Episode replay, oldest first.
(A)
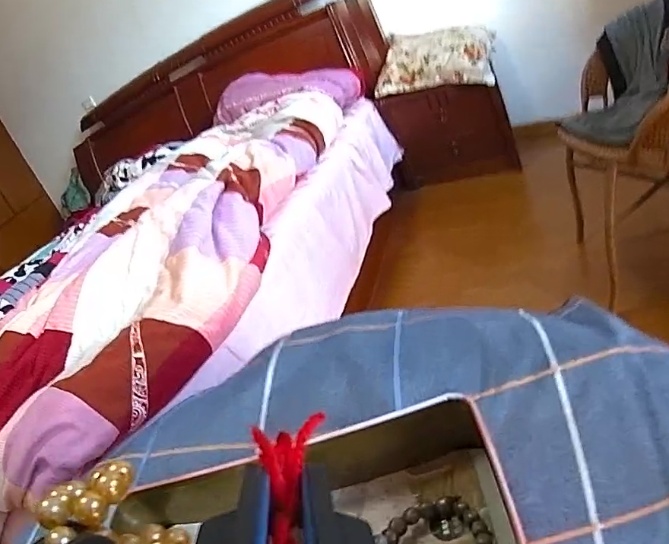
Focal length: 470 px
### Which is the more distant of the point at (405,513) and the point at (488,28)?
the point at (488,28)

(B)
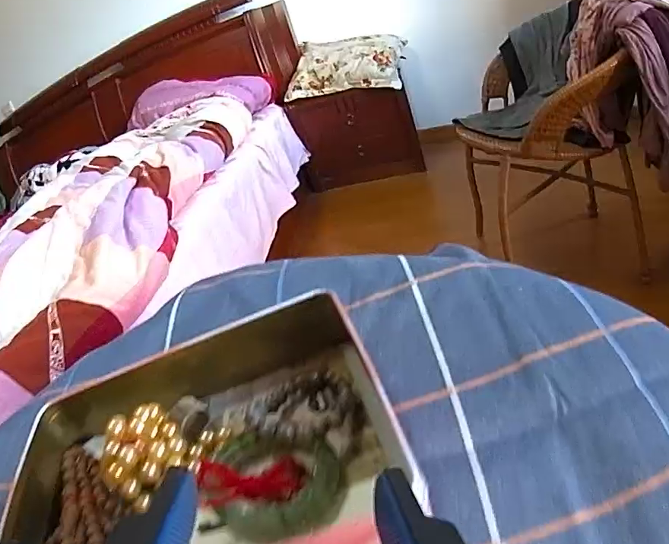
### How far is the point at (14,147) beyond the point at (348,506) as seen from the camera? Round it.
2.2 meters

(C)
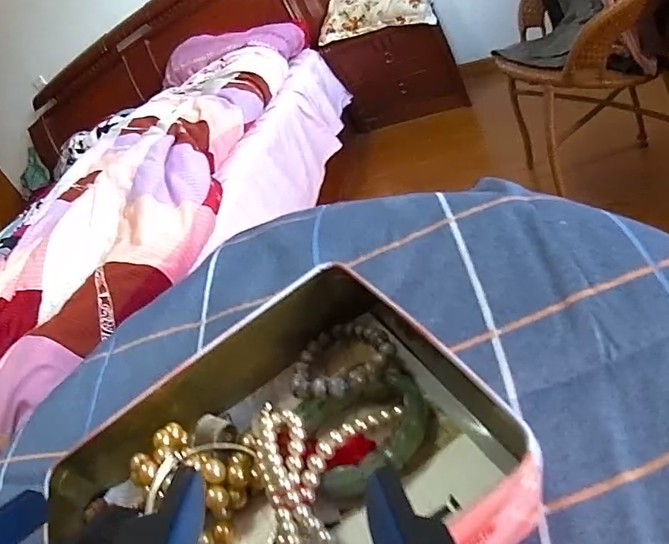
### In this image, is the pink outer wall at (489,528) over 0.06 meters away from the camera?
yes

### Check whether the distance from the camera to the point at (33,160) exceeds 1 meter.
yes

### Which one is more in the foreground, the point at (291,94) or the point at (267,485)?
the point at (267,485)

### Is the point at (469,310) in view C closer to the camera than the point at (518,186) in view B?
yes

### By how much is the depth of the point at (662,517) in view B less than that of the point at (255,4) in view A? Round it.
2.0 meters

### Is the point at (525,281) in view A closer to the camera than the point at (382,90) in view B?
yes

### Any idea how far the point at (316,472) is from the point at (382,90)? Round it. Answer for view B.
1.9 meters

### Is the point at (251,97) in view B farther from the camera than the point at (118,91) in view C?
no

